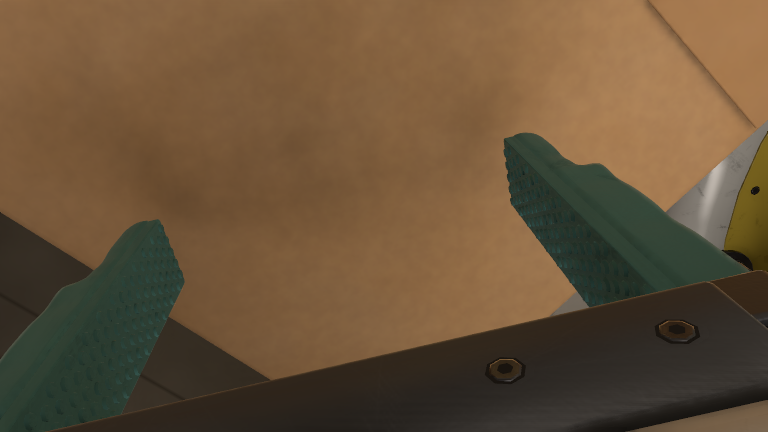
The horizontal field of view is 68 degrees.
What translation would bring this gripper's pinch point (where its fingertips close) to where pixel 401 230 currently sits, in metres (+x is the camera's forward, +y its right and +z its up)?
(0.050, 0.022, -0.007)

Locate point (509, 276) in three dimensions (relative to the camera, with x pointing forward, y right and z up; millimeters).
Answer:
(248, 54, -26)

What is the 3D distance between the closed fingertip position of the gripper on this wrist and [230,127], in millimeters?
60

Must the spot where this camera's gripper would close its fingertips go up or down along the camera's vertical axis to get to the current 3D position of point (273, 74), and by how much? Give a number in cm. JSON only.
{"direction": "up", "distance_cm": 5.0}

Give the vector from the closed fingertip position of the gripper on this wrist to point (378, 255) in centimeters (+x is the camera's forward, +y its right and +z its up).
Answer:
(5.4, 1.2, -1.8)

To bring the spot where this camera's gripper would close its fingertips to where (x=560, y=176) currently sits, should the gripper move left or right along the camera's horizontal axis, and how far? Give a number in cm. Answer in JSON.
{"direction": "right", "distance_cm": 5.8}

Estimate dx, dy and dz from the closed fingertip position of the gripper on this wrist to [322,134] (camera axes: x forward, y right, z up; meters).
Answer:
(0.031, -0.009, 0.029)

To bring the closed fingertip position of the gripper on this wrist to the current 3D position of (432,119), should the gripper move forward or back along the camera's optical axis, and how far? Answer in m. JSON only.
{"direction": "forward", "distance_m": 0.032}

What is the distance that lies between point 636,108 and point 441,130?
76 millimetres

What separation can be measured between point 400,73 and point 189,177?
3.52 inches

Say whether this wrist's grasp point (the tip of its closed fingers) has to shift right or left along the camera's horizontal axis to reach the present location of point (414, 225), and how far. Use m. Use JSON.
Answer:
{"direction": "right", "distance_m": 0.027}

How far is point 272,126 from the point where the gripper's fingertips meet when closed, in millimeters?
51

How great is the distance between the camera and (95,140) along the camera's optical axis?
21.1cm

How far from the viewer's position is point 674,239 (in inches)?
4.12

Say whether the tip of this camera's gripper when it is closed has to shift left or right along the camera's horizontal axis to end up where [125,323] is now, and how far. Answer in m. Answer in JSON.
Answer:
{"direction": "left", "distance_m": 0.051}

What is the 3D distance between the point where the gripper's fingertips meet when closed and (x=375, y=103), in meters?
0.051

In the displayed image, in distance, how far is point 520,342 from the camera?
7.2 cm

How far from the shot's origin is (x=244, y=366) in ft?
2.340

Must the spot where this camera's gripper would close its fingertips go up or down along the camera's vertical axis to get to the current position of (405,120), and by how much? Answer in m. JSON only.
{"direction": "up", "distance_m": 0.035}

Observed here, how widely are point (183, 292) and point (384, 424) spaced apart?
19.4cm
